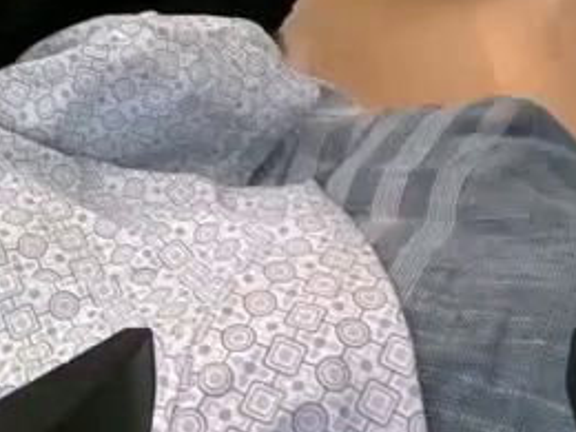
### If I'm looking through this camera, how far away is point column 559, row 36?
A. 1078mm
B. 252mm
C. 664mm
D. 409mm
D

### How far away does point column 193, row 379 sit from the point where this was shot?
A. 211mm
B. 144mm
B

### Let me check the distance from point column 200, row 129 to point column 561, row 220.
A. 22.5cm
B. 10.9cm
B

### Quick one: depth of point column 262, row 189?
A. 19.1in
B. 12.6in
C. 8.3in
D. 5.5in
C

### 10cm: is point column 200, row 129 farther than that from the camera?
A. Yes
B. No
A

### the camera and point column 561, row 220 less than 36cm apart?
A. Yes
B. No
A

